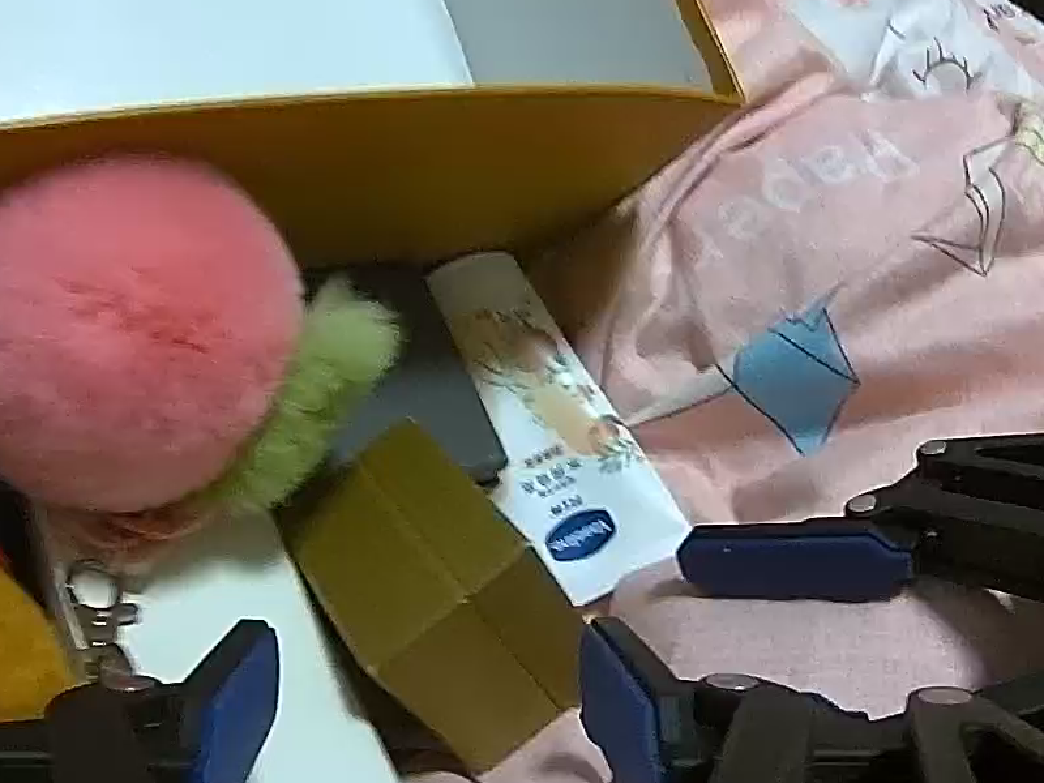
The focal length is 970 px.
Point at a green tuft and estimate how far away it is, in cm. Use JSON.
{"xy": [347, 349], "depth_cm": 20.5}
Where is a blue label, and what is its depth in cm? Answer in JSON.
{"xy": [586, 531], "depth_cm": 28.9}
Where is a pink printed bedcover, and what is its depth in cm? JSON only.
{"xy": [920, 243], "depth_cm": 26.4}
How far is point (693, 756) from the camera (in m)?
0.097
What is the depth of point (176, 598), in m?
0.204
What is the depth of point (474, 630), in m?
0.194
